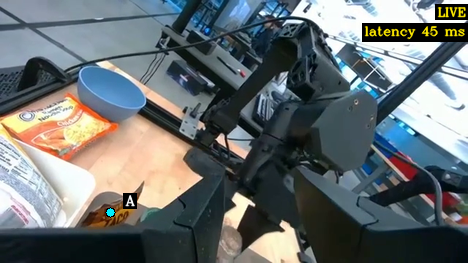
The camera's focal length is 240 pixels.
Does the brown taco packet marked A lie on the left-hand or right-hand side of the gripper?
left
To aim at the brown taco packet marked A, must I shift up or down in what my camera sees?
down
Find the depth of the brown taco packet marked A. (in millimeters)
about 268 millimeters
